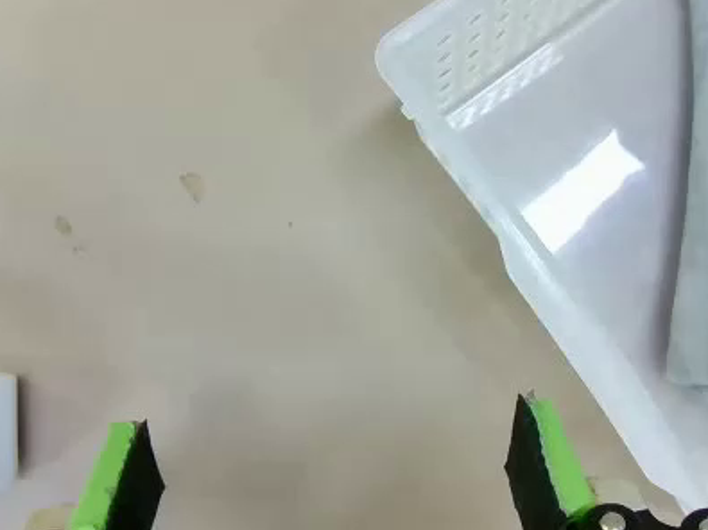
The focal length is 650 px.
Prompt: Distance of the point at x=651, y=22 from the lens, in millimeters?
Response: 247 mm

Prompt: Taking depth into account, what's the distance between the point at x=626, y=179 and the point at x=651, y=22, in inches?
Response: 2.8 in

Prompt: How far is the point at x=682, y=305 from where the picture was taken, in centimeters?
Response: 23.1 cm

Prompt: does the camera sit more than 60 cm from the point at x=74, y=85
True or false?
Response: false

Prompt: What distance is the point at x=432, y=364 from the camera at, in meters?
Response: 0.244 m

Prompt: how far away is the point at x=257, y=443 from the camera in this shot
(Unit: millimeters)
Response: 246 mm

